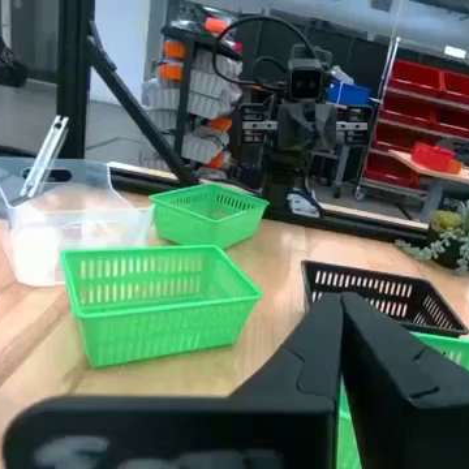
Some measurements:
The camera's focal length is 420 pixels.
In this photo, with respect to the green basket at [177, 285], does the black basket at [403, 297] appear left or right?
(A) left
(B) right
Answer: (B)
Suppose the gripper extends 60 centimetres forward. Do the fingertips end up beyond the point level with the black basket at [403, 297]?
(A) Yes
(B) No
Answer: (A)
